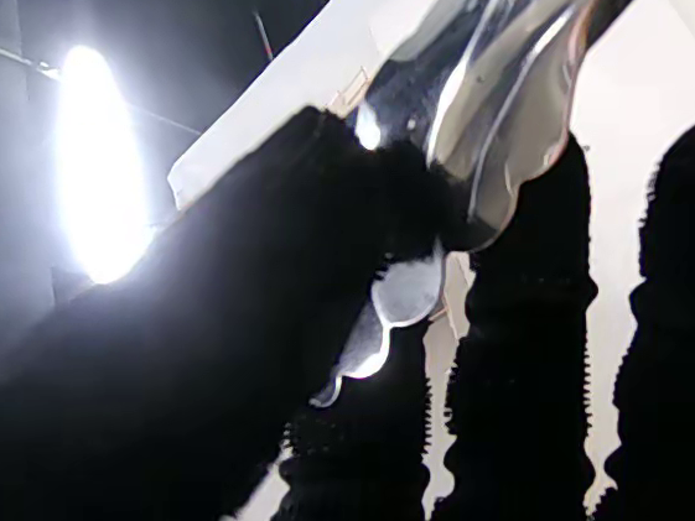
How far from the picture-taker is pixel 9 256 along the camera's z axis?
104.59 inches

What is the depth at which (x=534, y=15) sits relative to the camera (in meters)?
0.090

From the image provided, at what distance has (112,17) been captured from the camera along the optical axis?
9.854 ft

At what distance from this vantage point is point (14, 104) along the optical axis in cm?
282.3

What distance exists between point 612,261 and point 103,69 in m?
2.573

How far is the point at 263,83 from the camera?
4.209 feet

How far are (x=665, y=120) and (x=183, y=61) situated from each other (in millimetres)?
2659

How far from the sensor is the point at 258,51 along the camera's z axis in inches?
124.71

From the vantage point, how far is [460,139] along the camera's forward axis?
9.7cm

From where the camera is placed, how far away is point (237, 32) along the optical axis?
315.2 cm

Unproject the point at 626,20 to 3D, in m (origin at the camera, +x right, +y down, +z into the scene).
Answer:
(0.335, -0.289, 0.784)

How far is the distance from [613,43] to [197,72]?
8.285 ft

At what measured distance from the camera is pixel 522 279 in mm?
107

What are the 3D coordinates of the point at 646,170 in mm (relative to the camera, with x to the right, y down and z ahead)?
(323, -99, 696)

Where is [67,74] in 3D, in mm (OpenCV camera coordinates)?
(-1021, -689, 2808)
